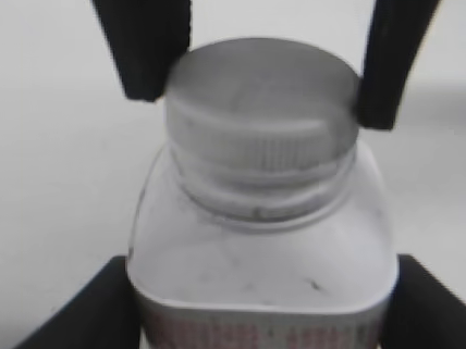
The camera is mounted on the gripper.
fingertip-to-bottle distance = 2.6cm
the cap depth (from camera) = 9.1cm
